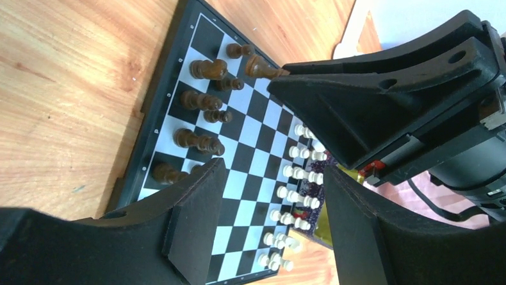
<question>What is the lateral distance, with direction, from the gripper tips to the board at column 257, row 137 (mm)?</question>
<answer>left 23 mm</answer>
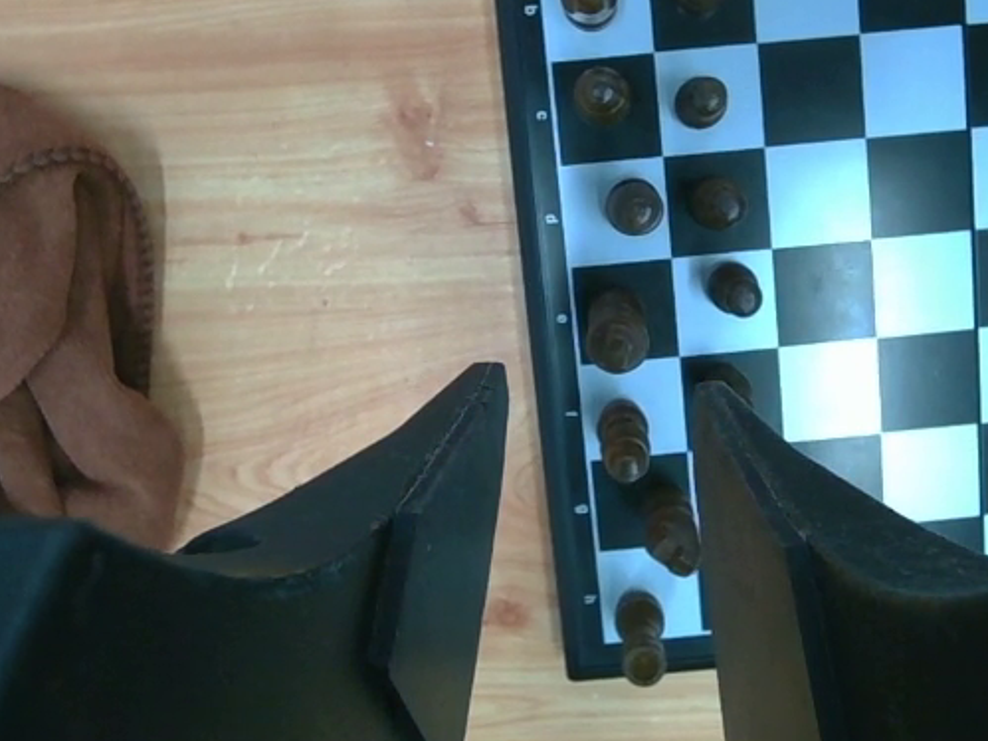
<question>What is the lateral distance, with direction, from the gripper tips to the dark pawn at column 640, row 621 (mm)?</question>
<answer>right 13 mm</answer>
